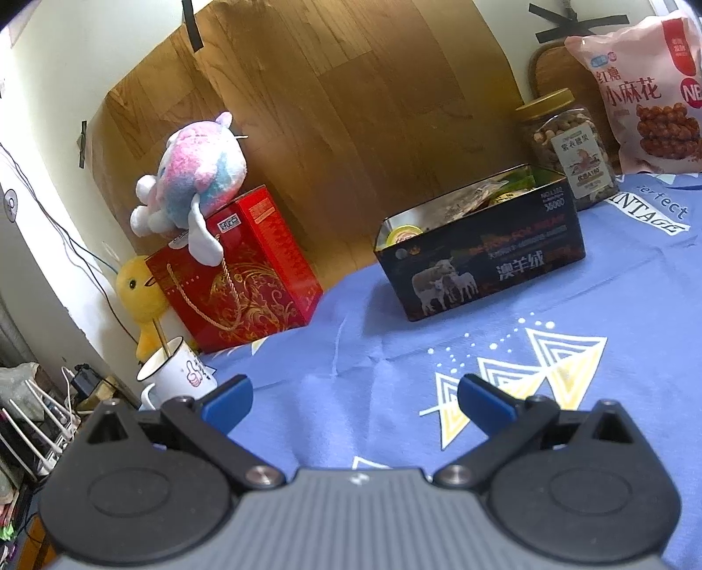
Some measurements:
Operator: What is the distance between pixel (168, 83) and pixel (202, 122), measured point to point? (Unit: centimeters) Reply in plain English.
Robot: The 3D distance between pixel (168, 83) and pixel (202, 122) comes to 14.9 cm.
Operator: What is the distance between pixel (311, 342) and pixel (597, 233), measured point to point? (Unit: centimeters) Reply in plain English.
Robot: The 3D distance between pixel (311, 342) and pixel (597, 233) comes to 36.1 cm.
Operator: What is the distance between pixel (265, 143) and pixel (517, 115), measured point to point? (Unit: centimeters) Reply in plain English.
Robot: The 3D distance between pixel (265, 143) and pixel (517, 115) comes to 37.4 cm.
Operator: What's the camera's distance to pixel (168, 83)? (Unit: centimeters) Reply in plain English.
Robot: The distance from the camera to pixel (168, 83) is 38.9 cm.
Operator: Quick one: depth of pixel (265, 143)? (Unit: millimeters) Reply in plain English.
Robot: Looking through the camera, pixel (265, 143) is about 450 mm away.
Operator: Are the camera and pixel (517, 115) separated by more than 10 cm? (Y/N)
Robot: Y
